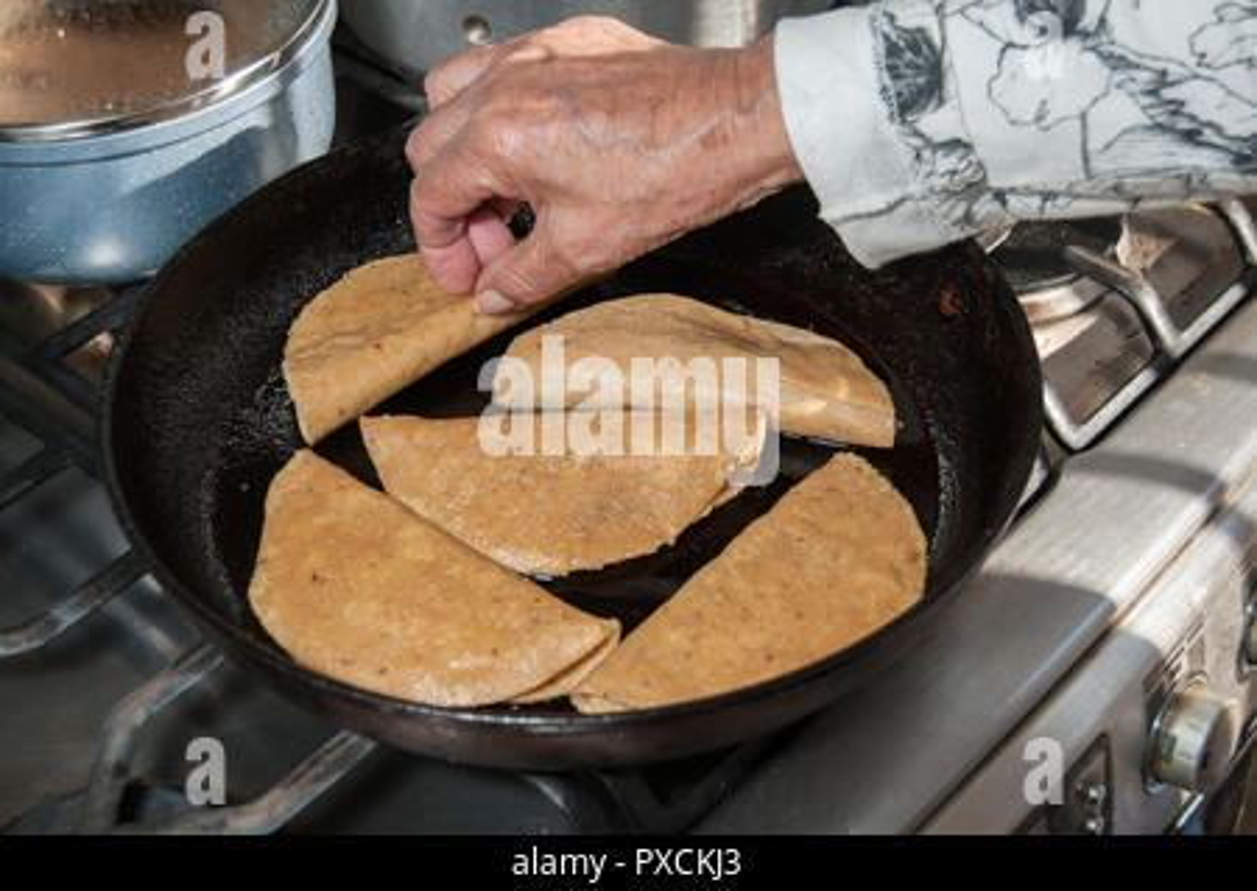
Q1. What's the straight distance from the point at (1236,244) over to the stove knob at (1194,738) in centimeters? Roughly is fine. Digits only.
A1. 22

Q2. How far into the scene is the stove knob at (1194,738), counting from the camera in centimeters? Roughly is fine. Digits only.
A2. 64

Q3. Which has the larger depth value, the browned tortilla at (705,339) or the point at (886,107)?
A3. browned tortilla at (705,339)

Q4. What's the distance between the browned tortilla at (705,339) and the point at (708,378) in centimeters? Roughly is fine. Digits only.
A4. 2

